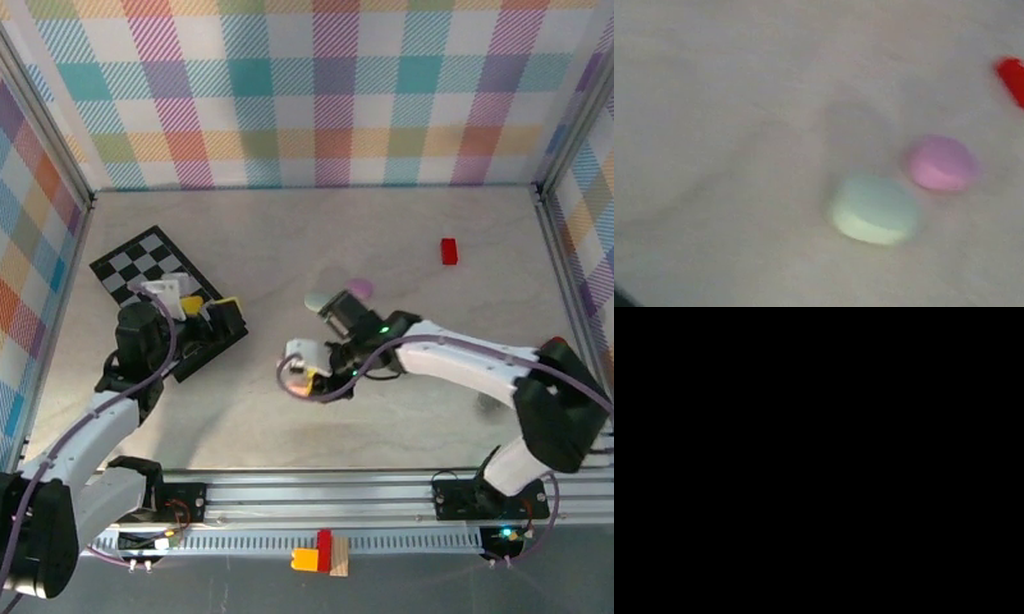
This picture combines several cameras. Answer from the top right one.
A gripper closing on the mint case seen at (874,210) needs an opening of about two inches.
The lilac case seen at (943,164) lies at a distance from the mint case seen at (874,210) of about four inches.
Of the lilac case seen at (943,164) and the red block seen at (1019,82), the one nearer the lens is the lilac case.
